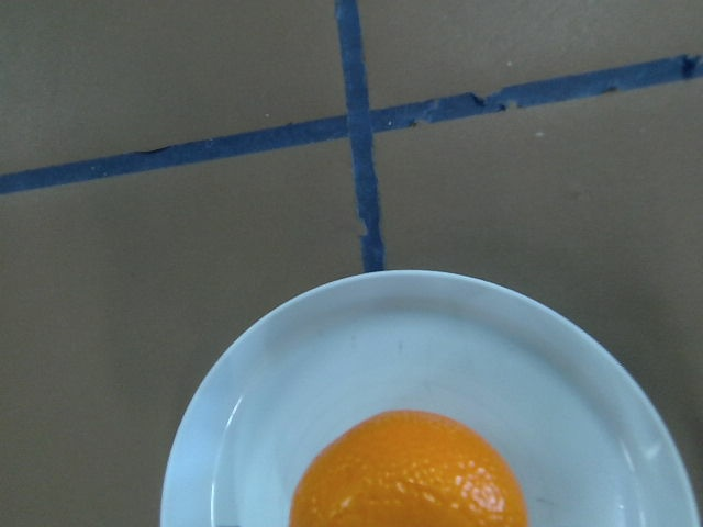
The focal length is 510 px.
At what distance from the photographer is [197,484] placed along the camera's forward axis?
0.204 meters

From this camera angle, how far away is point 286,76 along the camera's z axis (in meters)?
0.224

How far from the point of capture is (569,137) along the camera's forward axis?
19.9 cm

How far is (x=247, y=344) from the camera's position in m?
0.198

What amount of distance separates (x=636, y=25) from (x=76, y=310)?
0.875ft

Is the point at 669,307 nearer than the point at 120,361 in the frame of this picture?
Yes

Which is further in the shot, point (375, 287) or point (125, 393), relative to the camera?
point (125, 393)

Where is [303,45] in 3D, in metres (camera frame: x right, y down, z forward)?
(-0.022, -0.095, 0.224)

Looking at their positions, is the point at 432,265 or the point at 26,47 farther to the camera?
the point at 26,47

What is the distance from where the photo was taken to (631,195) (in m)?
0.192

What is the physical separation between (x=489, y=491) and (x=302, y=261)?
111 millimetres

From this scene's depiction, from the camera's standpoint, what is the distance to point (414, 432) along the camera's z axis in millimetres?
169

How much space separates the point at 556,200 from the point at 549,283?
3.3 cm

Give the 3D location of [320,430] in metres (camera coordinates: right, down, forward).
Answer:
(-0.013, 0.068, 0.204)

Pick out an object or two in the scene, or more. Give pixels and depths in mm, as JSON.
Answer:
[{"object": "plate", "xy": [417, 339], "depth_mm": 199}, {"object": "orange", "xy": [409, 472], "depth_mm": 158}]

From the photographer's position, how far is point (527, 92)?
0.204 m

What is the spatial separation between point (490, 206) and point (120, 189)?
0.166m

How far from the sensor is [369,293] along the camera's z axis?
7.68 inches
